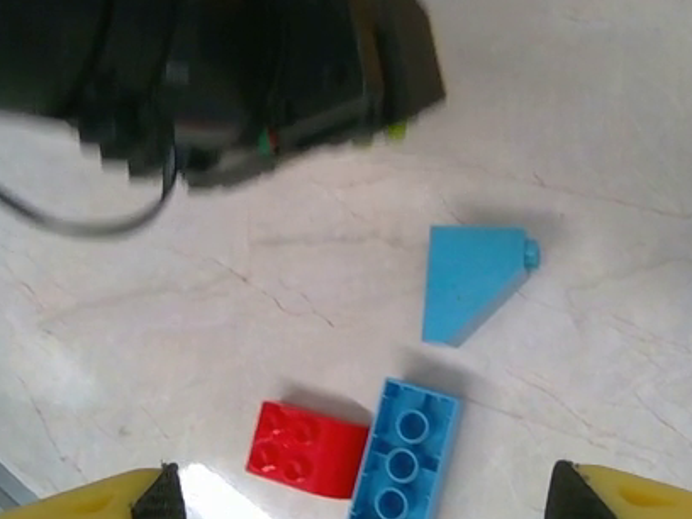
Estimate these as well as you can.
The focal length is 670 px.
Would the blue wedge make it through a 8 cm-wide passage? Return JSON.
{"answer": true}
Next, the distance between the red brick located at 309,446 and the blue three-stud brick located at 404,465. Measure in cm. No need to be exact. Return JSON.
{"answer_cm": 4}
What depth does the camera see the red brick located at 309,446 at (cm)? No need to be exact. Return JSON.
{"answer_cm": 28}
